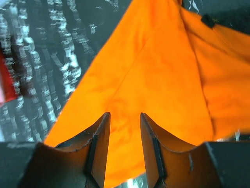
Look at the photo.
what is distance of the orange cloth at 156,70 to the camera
About 0.238 m

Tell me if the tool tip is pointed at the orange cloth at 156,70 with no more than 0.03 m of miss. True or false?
False

